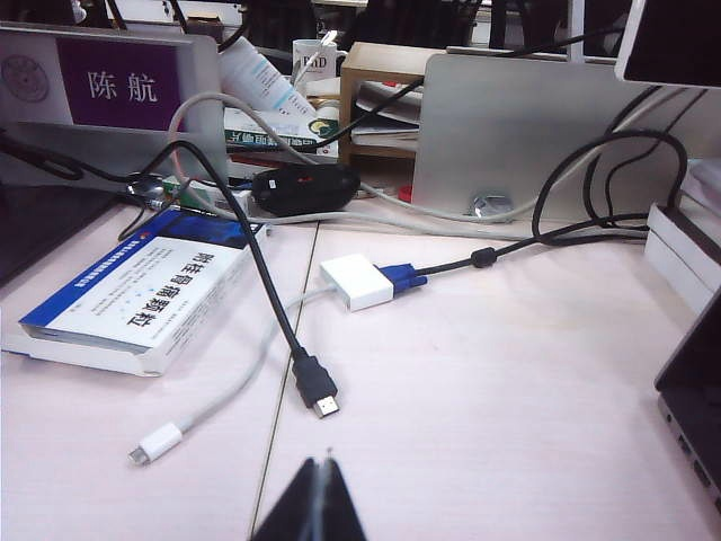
Is the purple nameplate at (117, 85) or is the blue-and-white box at (141, 286) the farther one from the camera? Answer: The purple nameplate.
What's the distance between the purple nameplate at (117, 85) and the blue-and-white box at (141, 286)? Answer: 22.0 centimetres.
Work out how far the bare tabletop at (486, 406) is from the surface at (443, 407). Answer: 2.7 centimetres.
What's the camera depth reading for the bare tabletop at (486, 406)? Answer: 31.2 centimetres.
Please tell me whether the surface at (101, 392) or the surface at (217, 79) is farther from the camera. Answer: The surface at (217, 79).
Can you see whether the surface at (52, 191) or the surface at (441, 306) is farther from the camera? Answer: The surface at (52, 191).
Quick one: depth of the surface at (443, 407)? Answer: 30.9 centimetres.
Give me the direct distance from the surface at (373, 244) to the surface at (52, 191). Answer: 32.1 centimetres.
